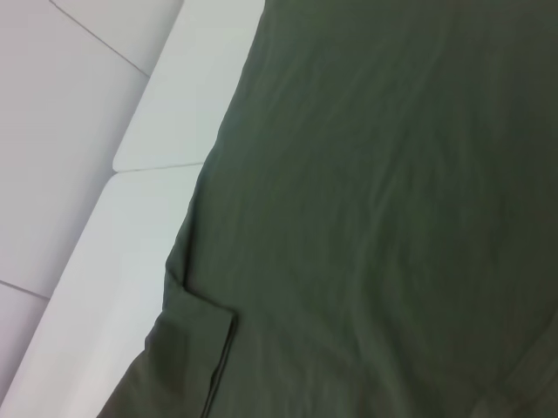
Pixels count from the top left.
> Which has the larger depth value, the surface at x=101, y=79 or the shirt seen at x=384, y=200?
the surface at x=101, y=79
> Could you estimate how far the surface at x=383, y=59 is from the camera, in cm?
51.0 centimeters
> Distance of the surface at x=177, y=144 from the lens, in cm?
71.2 centimeters
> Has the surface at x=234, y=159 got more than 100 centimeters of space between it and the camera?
no
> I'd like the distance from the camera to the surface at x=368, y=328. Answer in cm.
38.8 centimeters
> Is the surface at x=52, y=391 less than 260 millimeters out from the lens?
no
